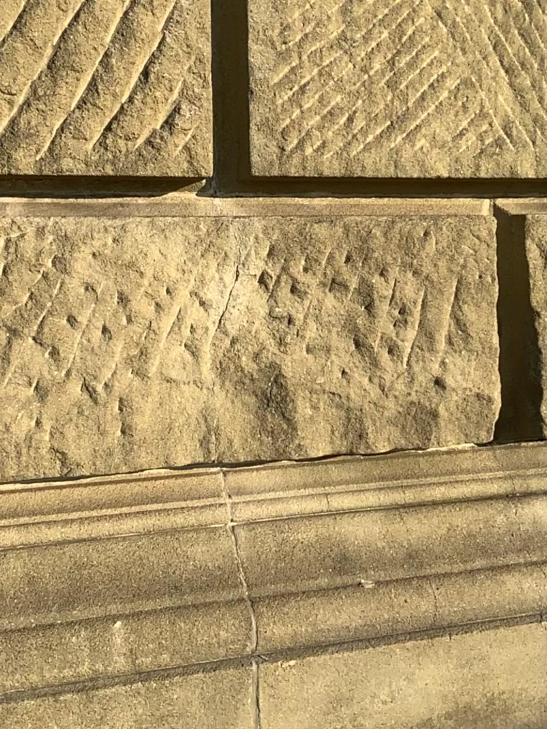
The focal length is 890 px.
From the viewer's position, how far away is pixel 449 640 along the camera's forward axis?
165 cm

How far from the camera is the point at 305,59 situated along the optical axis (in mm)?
1547

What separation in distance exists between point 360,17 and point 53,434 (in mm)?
910

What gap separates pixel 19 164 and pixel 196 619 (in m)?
0.80

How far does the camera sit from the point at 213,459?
163cm

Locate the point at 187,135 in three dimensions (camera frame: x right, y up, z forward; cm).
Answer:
(-15, 39, 150)

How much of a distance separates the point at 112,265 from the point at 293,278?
324 mm

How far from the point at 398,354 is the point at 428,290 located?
13 cm

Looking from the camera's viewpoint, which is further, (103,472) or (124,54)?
(103,472)

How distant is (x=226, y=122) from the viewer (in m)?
1.52

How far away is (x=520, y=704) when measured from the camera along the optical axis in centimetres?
172

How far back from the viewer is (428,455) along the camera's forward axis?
181cm

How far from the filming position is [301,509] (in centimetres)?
170

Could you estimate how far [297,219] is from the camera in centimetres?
159

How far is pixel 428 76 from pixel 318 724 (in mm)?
1164

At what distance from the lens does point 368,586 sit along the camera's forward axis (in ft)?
5.32

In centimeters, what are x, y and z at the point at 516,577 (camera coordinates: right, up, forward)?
(45, -39, 171)

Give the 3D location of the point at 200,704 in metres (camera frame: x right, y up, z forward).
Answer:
(-0.12, -0.55, 1.52)

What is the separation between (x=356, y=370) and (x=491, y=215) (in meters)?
0.44
